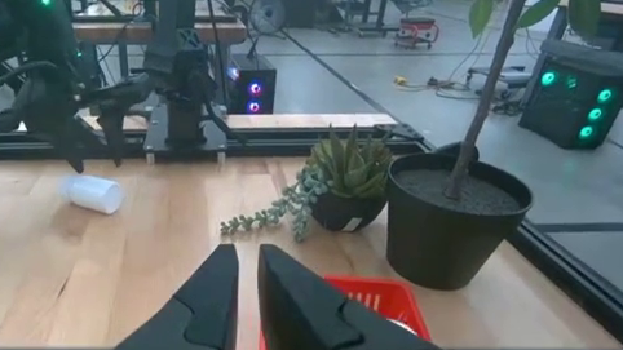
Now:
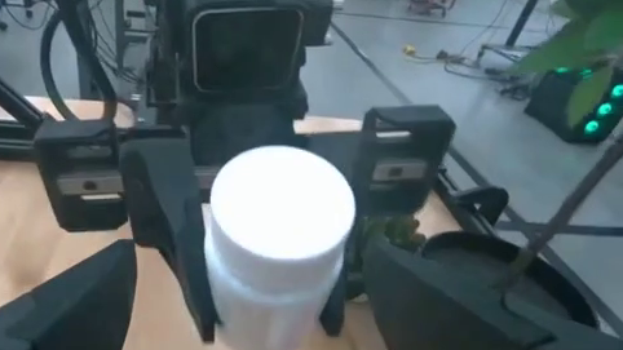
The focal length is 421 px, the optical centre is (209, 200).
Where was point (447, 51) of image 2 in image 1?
[437, 77]
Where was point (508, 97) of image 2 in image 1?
[501, 113]
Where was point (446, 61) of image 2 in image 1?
[437, 87]
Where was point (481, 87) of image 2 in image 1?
[473, 106]
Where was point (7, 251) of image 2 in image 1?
[52, 217]
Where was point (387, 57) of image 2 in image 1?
[379, 88]
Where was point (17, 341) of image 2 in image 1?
on the gripper
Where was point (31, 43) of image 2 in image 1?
hidden
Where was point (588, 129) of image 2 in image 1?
[583, 135]
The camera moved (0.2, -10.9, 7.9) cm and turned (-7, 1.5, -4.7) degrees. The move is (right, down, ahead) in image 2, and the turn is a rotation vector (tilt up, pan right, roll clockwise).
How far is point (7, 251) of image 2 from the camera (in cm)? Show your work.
In image 1: (52, 217)
Lens distortion: small
With the camera's turn undone = (52, 217) rotated by (7, -1.5, 4.7) degrees = (40, 152)
Shift in y = 152 − 251 = -99 px
Pixels from centre = 152 − 200 = -48 px
Depth = (focal length × move down − pixels from centre × move ahead) / shift = (421 × (-10.9) − (-48) × 7.9) / (-99) = (-4588.9 − (-379.2)) / (-99) = -4209.7 / (-99) = 42.5 cm
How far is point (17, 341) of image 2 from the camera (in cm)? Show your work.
In image 1: it moves with the camera, so can't triangulate
Estimated depth ≈ 6.0 cm
